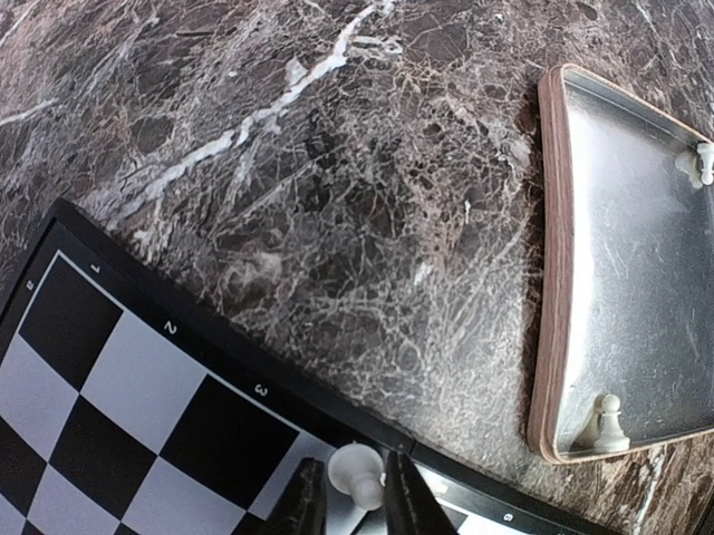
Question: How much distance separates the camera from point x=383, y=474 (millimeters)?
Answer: 93 mm

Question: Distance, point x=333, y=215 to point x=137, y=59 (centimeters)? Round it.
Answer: 11 cm

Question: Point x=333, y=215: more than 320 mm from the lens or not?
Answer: nope

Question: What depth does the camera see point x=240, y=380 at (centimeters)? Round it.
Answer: 10 cm

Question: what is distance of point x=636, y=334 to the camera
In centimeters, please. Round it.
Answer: 14 cm

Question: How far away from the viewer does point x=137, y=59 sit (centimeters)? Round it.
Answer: 13 cm

